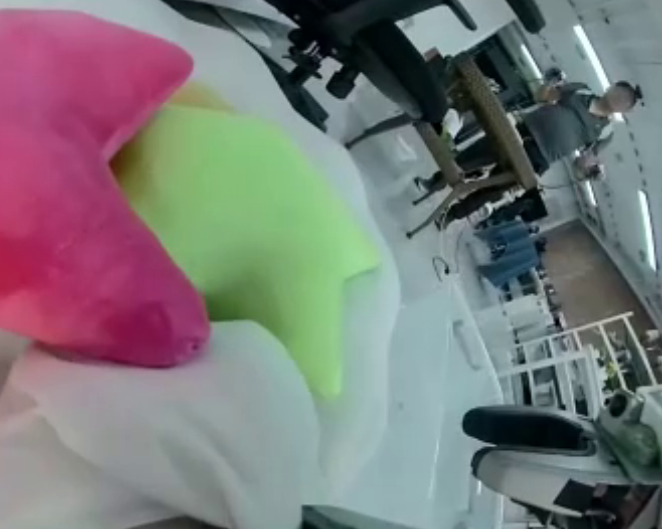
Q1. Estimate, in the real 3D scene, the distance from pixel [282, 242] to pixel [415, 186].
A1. about 232.5 cm

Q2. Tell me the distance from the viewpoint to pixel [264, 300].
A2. about 23.7 cm

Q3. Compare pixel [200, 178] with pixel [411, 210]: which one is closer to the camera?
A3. pixel [200, 178]

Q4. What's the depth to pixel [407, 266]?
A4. about 148.7 cm

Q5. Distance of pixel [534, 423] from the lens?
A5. about 21.2 cm

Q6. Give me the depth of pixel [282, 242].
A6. about 24.9 cm

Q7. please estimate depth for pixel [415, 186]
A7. about 239.7 cm

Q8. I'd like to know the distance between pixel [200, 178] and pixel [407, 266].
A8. about 135.1 cm

